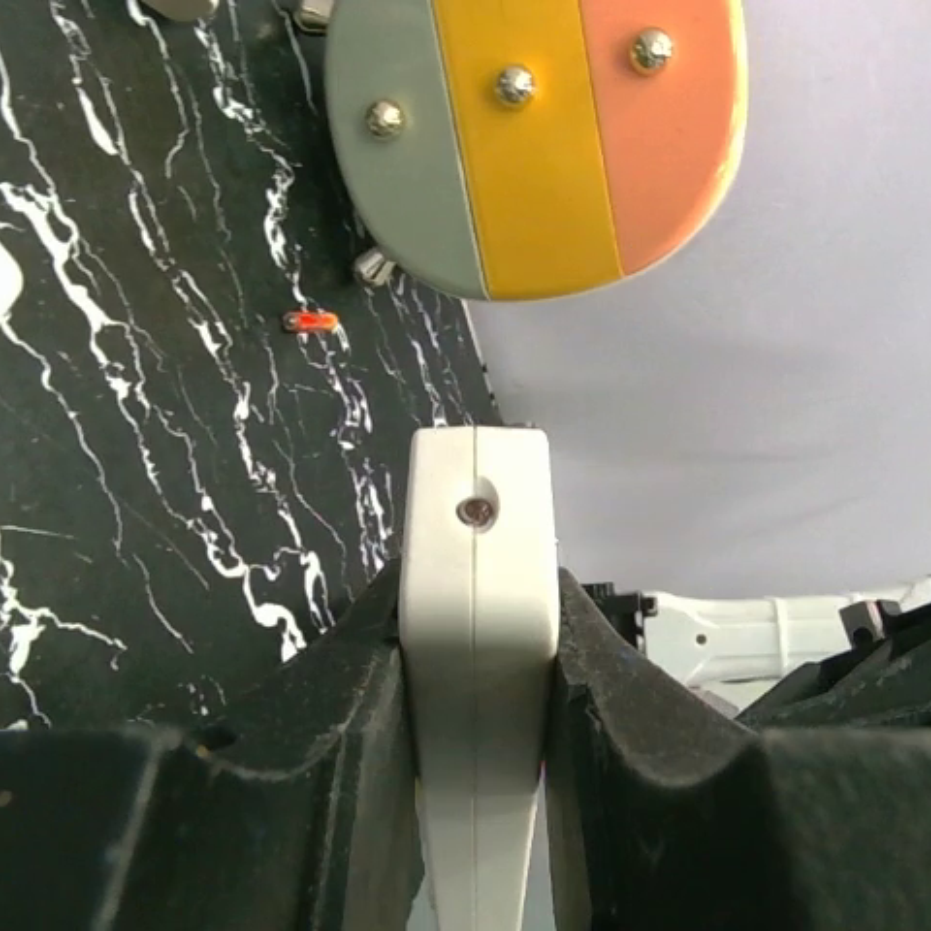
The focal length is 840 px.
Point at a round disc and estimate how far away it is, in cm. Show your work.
Pixel: (538, 117)
Endpoints: (336, 151), (738, 151)
Size in the image = 738 − 336 = 402 px
Real size ≈ 22.8 cm
Distance = focal length × real size ÷ size in the image = 840 × 22.8 ÷ 402 = 47.6 cm
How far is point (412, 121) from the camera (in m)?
0.476
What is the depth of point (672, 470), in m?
0.841
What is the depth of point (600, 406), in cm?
82.3
